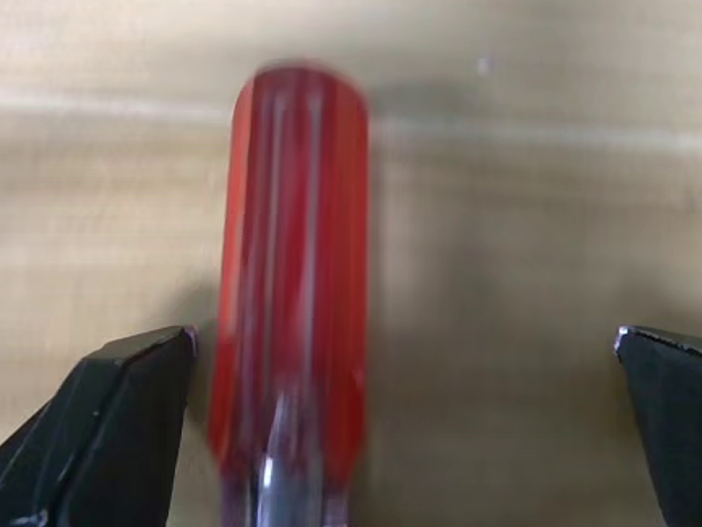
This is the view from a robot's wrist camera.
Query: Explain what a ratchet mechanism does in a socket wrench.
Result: It lets the wrench turn a fastener in one direction while the handle swings back freely in the other.
Query: For this image, determine the depth of the red-handled screwdriver at pixel (287, 310).
Result: 8.9 centimeters.
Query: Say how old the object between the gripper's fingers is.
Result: Can't tell from the photo.
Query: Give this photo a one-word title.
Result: Screwdriver
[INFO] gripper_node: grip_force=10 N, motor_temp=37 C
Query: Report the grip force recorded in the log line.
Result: The recorded grip force is 10 N.
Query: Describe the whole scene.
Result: A shiny, see-through red handle, probably a screwdriver's, lies on a light brown wood-grained surface with a pale line across it. Two dark gripper fingers reach in from the left and right edges. The picture is somewhat blurry.
